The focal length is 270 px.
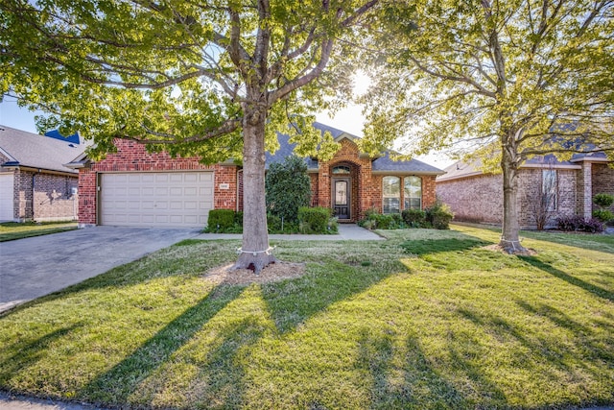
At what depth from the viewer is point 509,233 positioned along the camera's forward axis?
7465 millimetres

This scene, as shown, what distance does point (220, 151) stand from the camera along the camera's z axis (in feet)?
22.9

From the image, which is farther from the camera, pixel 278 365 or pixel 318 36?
pixel 318 36

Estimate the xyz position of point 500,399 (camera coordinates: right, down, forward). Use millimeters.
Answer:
(1530, 1542, 2121)

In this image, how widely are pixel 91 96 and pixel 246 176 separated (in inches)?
135

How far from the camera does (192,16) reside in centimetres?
446

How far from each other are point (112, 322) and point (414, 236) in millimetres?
8915

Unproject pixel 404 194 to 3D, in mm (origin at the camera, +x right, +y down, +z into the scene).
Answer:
(5205, -564, 14320)

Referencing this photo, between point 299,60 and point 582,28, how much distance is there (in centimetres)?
620

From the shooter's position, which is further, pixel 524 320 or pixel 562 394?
pixel 524 320

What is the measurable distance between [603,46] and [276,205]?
9550mm

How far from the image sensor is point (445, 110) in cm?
776

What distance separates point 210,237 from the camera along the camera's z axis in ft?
30.8

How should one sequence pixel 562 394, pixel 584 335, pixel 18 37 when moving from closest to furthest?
pixel 562 394 < pixel 584 335 < pixel 18 37

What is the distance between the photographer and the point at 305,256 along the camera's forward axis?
6453 mm

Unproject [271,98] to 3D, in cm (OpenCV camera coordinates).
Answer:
(-69, -206, 517)

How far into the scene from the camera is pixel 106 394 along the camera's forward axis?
7.14ft

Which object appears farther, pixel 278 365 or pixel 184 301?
pixel 184 301

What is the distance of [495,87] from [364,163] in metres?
6.21

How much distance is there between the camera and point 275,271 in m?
5.17

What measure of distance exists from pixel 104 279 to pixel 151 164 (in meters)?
8.00

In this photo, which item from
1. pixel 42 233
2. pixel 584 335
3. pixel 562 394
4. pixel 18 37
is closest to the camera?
pixel 562 394

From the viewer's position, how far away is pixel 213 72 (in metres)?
4.64
